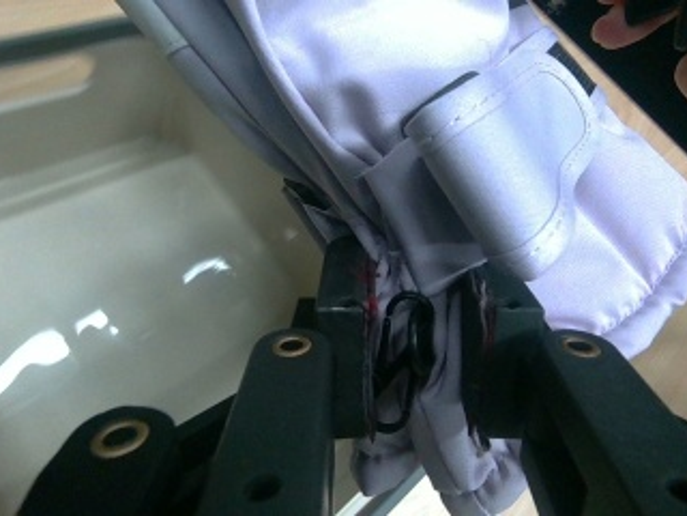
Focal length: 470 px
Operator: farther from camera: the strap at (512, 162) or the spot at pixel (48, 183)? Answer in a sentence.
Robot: The spot at pixel (48, 183) lies farther out.
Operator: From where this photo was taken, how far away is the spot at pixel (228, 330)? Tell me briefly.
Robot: 0.280 metres or so.
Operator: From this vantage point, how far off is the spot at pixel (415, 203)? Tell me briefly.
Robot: Roughly 0.088 metres from the viewpoint.
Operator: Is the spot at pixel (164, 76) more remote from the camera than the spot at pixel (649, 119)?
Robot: Nope
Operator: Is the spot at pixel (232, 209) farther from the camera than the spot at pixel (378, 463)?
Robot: Yep
